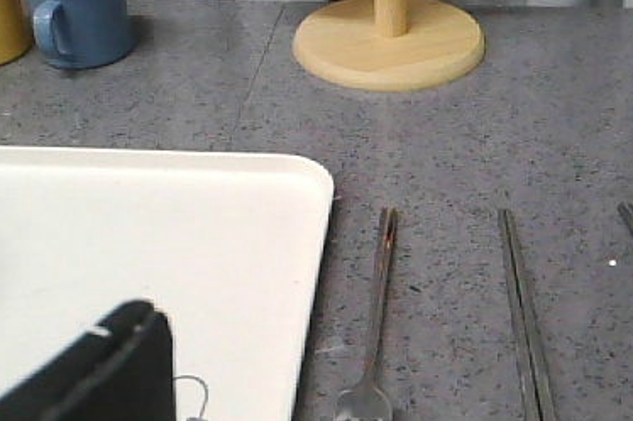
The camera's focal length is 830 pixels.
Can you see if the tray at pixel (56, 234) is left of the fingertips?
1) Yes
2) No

1

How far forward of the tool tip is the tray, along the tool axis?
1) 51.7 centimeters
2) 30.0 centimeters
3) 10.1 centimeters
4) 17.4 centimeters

2

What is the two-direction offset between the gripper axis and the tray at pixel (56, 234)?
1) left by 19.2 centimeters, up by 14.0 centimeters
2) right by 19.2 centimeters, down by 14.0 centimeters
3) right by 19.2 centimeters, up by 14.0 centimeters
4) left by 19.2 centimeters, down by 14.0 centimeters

4

